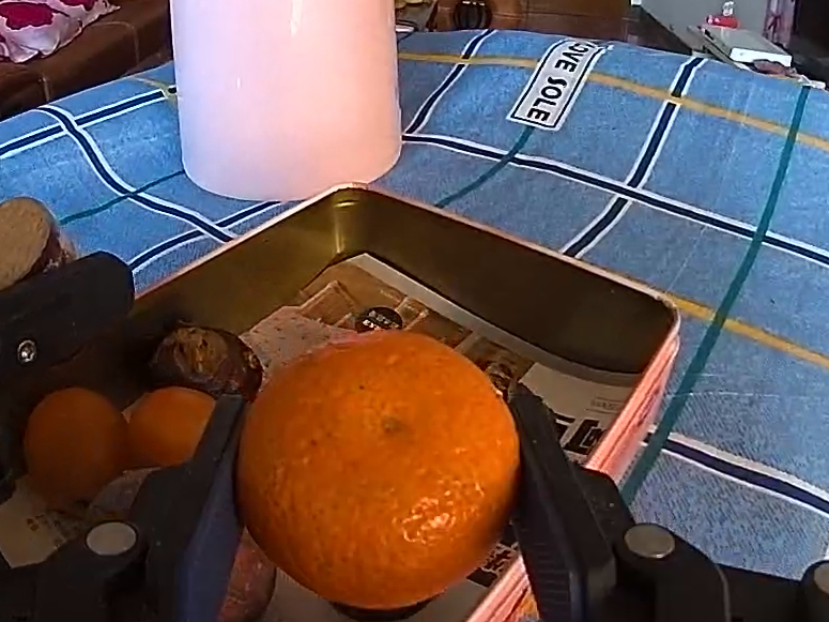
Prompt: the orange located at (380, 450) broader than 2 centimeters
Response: Yep.

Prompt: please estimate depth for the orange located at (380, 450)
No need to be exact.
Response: ~0.09 meters.

